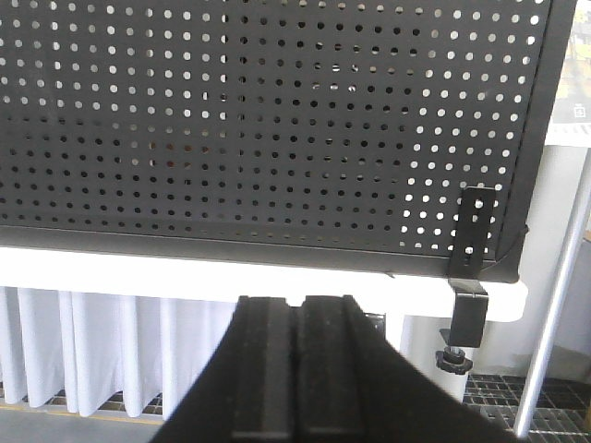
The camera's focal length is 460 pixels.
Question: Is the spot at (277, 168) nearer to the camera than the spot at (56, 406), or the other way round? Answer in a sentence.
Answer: From the camera's viewpoint, the closer of the spot at (56, 406) and the spot at (277, 168) is the spot at (277, 168).

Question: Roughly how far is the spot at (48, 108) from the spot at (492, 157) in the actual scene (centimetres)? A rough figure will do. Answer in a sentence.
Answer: The straight-line distance between the spot at (48, 108) and the spot at (492, 157) is 41 cm.

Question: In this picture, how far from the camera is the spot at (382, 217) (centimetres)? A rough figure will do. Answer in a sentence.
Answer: Looking through the camera, the spot at (382, 217) is about 44 cm away.

